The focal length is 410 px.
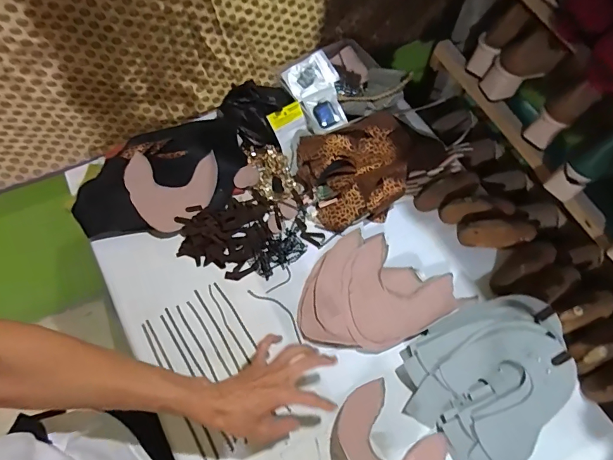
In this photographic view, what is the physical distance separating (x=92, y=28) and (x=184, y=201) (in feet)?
1.10

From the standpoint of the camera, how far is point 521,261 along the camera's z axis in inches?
27.18

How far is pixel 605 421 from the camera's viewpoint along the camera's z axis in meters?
0.61

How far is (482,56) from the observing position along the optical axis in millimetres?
727

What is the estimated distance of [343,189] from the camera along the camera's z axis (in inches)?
28.21

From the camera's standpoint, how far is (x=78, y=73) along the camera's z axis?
0.76 m

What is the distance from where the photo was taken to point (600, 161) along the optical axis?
22.41 inches

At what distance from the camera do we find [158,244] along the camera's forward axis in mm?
741

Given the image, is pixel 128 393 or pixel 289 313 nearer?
pixel 128 393

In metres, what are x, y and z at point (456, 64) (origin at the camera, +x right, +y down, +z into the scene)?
(0.300, -0.331, 0.817)

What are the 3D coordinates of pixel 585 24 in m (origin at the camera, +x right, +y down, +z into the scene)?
(0.343, -0.253, 0.501)

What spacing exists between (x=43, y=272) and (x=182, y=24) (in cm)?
80.6

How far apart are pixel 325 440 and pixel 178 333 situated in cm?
28.1

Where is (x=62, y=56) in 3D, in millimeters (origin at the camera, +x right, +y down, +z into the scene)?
(-434, -308, 724)

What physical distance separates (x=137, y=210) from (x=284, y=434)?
44.6cm

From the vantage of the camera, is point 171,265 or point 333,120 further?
point 333,120

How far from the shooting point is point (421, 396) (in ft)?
2.02

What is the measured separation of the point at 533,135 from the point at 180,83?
0.70 meters

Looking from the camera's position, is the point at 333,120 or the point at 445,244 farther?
the point at 333,120

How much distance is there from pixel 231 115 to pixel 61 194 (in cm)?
56.0

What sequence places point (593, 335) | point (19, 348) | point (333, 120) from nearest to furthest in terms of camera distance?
point (19, 348) < point (593, 335) < point (333, 120)

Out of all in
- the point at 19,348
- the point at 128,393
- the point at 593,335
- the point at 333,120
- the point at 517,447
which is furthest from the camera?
the point at 333,120

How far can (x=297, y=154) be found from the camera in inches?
29.97
